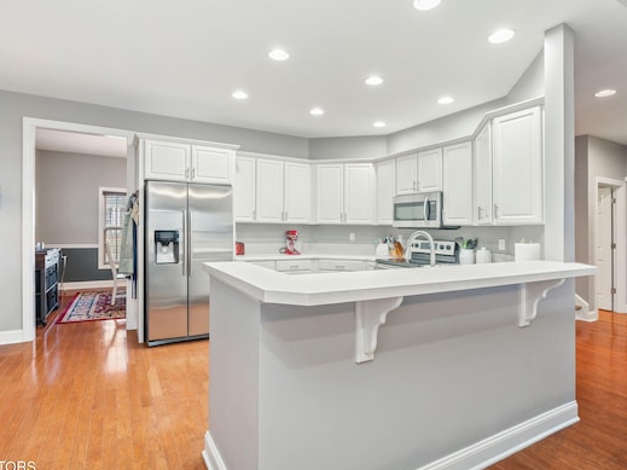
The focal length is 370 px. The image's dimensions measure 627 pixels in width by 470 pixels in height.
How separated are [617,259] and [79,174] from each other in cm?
945

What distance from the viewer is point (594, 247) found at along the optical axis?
17.8 ft

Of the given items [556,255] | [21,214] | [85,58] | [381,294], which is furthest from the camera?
[21,214]

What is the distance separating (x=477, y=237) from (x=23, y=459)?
4224mm

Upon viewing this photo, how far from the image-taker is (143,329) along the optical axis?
4075 millimetres

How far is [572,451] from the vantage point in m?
2.12

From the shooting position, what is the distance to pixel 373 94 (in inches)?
152

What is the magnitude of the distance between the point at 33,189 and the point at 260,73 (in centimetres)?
288

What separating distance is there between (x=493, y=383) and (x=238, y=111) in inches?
149

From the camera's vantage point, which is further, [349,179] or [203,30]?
[349,179]

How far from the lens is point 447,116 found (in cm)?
454

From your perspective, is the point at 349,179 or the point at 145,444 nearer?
the point at 145,444

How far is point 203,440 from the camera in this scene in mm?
2218

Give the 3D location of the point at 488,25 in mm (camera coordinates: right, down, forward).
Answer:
(1169, -1394, 2484)

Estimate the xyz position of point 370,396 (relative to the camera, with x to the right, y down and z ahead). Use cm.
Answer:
(25, 70, 163)

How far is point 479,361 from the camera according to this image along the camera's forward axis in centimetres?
200

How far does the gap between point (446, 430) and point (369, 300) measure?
0.95 meters

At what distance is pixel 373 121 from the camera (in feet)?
15.8

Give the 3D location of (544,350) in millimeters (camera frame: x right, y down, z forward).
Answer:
(1418, 712, 2303)

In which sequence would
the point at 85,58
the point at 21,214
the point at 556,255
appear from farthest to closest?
the point at 21,214
the point at 85,58
the point at 556,255

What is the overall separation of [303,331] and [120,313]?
4938mm

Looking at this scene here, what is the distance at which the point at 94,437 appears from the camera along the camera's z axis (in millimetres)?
2233

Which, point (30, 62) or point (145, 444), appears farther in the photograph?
point (30, 62)
